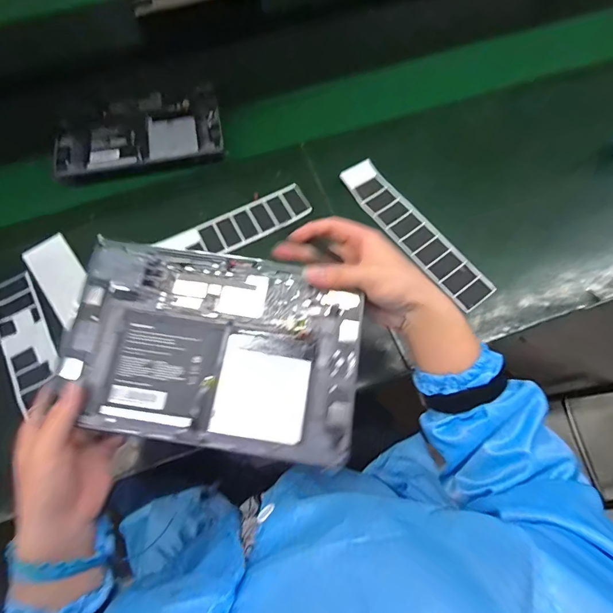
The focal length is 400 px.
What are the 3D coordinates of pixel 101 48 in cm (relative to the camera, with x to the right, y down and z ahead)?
(-39.0, -49.1, 75.1)

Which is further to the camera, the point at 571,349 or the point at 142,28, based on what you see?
the point at 571,349

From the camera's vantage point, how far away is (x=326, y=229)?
0.38 m

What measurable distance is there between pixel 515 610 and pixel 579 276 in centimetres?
64.7

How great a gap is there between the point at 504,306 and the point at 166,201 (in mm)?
614

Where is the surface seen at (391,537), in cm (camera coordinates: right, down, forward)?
(5.7, 15.5, 26.5)

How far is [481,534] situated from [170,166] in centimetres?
59.9

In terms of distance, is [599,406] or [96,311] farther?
[599,406]

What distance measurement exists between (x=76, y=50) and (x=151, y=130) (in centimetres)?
29.7

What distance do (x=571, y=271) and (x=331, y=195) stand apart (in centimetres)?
44.7

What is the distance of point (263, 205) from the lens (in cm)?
58.5

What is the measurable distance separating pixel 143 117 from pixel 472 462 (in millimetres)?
664

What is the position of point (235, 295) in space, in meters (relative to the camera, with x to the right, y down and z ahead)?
(-0.066, -0.010, 0.367)

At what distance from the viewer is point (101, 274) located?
14.33 inches

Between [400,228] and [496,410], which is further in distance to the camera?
[400,228]

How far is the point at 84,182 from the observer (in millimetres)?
595

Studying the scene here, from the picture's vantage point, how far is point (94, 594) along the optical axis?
0.34 metres

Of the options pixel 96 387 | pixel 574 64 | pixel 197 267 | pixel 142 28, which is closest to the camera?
pixel 96 387

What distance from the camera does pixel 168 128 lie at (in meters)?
0.63

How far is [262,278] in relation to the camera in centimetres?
36.9

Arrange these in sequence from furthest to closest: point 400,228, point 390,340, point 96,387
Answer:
point 400,228, point 390,340, point 96,387

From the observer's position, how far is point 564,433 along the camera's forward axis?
105.8cm

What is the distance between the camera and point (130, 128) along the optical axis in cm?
62.3
